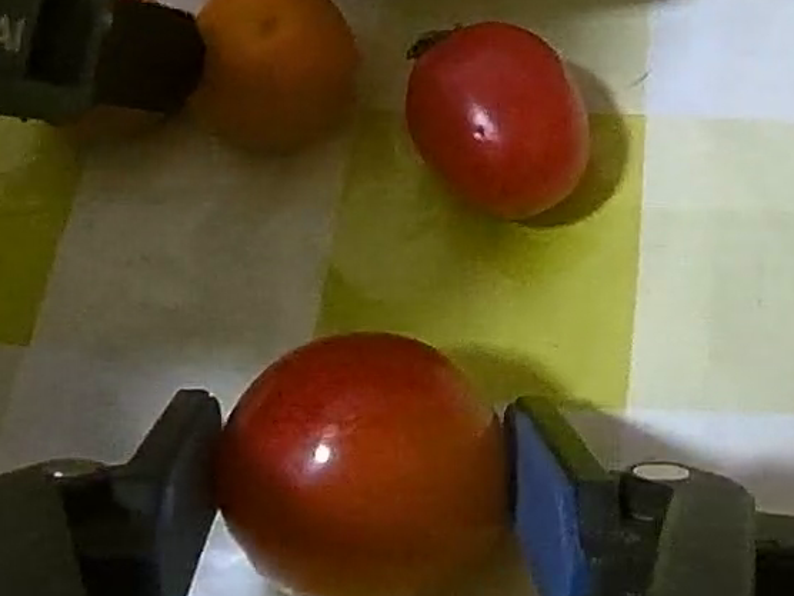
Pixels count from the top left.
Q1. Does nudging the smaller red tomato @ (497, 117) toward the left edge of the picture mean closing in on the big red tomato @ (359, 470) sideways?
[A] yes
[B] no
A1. [A]

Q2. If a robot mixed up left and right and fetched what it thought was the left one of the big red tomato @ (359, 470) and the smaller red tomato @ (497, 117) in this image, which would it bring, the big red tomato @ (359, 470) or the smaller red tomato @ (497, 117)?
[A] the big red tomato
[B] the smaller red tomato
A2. [B]

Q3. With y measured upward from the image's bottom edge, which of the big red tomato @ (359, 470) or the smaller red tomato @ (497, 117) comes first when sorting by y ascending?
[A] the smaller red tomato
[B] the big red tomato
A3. [B]

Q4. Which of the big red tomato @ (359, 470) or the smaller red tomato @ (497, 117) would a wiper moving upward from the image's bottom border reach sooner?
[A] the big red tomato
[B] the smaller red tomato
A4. [A]

